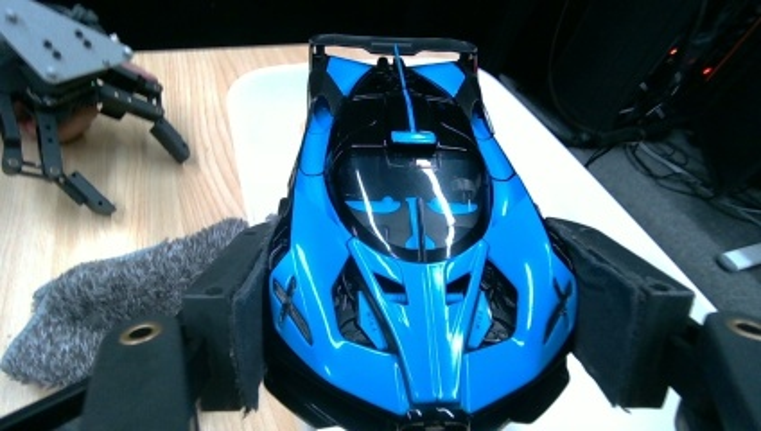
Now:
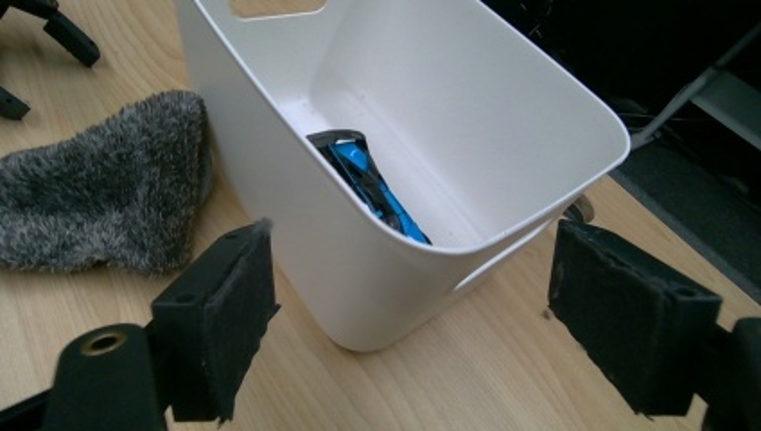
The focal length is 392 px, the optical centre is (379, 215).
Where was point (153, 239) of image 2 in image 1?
hidden
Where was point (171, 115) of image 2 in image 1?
[213, 256]
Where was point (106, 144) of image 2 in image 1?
[148, 280]
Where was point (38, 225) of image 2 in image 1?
[81, 342]
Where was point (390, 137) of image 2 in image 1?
hidden
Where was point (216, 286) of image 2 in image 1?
on the gripper
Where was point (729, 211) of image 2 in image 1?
out of view
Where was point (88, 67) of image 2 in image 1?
[179, 163]
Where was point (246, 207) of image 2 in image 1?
hidden
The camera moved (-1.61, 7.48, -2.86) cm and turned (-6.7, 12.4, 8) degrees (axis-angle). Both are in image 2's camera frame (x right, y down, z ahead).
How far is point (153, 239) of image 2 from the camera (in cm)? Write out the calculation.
Same point in image 1: hidden, so can't triangulate
Estimated depth ≈ 23.5 cm
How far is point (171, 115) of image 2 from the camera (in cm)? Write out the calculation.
Same point in image 1: (213, 256)
Lens distortion: small
With the camera's turn undone = (213, 256) rotated by (6.7, -12.4, -8) degrees = (109, 244)
Parallax in y = 244 − 115 = 129 px
Pixels from centre = 244 − 215 = 29 px
Depth = (focal length × move down − pixels from centre × move ahead) / parallax = (392 × 7.48 − 29 × (-2.86)) / 129 = (2932.16 − (-82.94)) / 129 = 3015.1 / 129 = 23.4 cm
